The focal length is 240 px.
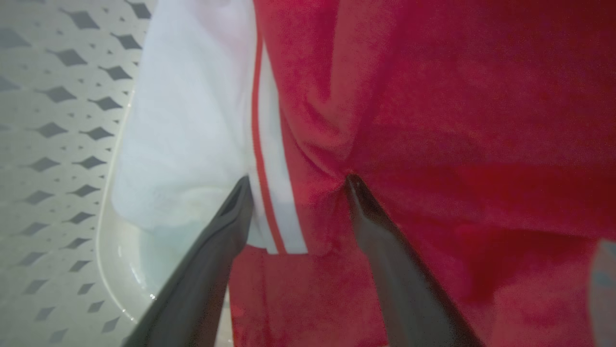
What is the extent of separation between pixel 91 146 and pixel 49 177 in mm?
19

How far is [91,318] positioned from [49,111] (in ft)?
0.303

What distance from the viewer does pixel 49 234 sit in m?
0.094

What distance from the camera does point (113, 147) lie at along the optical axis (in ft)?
0.357

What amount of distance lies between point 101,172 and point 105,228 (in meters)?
0.030

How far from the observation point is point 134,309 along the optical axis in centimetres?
11.3

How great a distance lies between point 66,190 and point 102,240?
32 mm

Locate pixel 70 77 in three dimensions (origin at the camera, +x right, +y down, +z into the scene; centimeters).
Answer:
(-8.8, -3.3, 8.1)

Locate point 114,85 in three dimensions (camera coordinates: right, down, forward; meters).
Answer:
(-0.083, -0.035, 0.097)

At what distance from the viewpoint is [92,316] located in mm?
101

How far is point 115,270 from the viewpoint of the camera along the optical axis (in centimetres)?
11.4

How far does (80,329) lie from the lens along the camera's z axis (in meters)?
0.095

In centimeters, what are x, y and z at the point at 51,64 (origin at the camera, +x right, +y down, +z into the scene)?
(-8.9, -3.5, 7.5)

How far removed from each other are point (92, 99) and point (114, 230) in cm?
6.6

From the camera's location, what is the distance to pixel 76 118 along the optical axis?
0.089 meters

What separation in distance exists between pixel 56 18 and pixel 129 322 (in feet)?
0.432

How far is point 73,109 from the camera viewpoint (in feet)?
0.286

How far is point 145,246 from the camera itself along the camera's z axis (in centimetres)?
12.0
